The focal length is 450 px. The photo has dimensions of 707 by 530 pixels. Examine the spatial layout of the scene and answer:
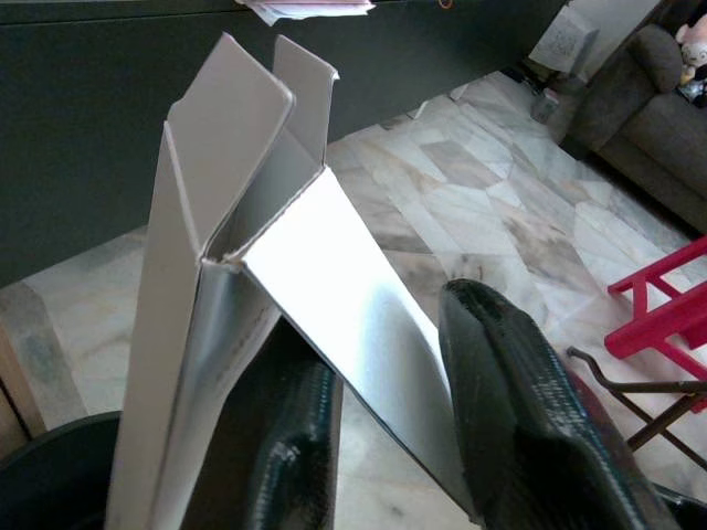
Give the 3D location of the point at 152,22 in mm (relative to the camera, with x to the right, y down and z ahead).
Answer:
(-198, -237, 431)

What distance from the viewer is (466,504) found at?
0.072 m

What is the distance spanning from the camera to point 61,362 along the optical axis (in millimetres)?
760

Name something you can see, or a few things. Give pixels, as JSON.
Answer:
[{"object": "flattened white box", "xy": [254, 286]}]

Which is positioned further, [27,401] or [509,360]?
[27,401]

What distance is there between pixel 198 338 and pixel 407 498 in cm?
87.0

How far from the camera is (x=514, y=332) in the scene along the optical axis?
0.070m

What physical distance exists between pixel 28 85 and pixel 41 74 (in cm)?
1.5

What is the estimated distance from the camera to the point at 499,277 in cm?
134.7

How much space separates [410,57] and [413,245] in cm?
49.8

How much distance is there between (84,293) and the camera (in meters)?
0.837

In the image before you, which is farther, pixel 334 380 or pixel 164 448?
pixel 164 448

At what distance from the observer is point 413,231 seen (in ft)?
4.274

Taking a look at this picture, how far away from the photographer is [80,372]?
762 mm

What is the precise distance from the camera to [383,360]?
0.082 meters

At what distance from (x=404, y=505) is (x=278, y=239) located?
2.896 ft

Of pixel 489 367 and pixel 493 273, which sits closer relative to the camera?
pixel 489 367

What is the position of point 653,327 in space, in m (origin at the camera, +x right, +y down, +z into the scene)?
(0.841, 0.175, 1.246)
